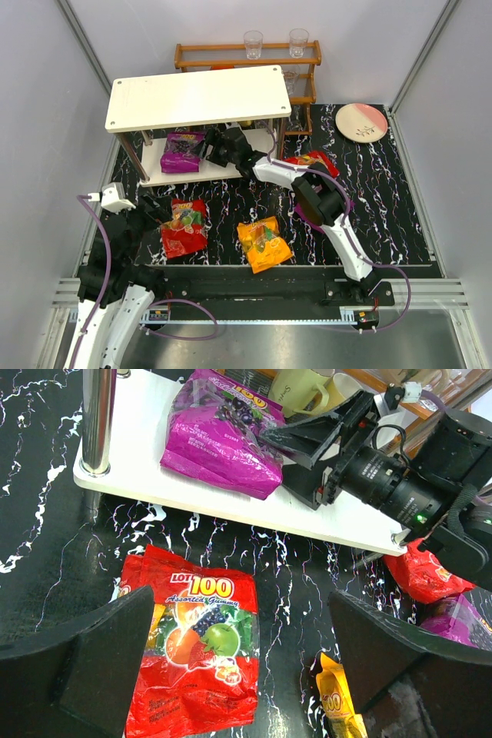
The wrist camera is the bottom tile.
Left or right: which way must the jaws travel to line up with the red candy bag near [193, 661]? Left
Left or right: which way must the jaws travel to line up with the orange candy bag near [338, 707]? Right
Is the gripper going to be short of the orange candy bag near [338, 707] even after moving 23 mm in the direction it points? No
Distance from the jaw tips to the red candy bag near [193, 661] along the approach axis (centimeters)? 2.5 cm
